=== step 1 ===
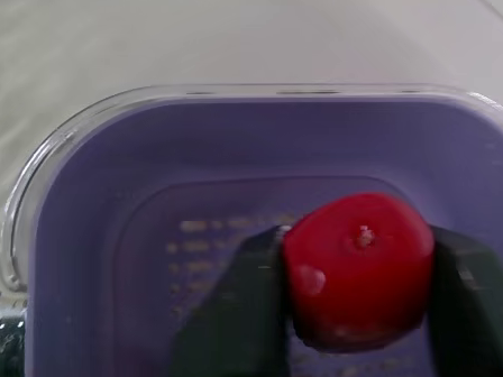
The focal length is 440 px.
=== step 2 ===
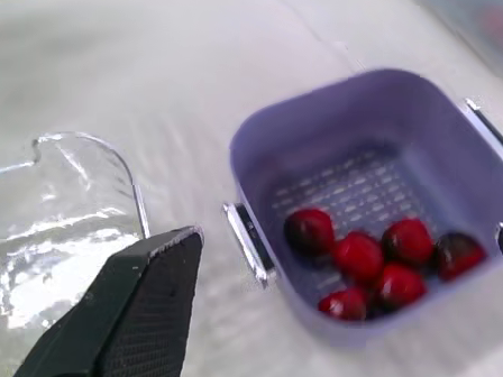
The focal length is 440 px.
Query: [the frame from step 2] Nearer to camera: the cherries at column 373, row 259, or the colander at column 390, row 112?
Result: the cherries
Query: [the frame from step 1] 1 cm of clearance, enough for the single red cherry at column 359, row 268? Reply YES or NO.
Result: NO
